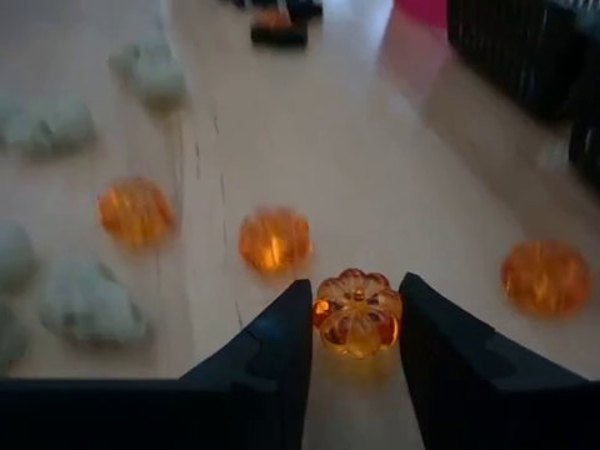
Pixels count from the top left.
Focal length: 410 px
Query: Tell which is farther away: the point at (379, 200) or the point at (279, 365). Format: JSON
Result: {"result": "point at (379, 200)"}
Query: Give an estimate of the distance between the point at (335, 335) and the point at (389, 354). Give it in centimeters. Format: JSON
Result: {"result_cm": 2.0}
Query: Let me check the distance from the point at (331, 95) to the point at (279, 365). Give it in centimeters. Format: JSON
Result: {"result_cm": 17.0}
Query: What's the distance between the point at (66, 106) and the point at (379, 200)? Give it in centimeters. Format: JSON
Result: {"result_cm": 13.9}
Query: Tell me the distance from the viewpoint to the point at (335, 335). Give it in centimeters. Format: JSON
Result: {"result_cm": 9.8}
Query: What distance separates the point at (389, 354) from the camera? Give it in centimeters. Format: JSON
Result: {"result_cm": 10.8}
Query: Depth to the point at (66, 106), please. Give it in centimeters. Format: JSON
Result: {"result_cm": 17.7}
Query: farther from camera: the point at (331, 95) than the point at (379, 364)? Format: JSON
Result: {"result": true}
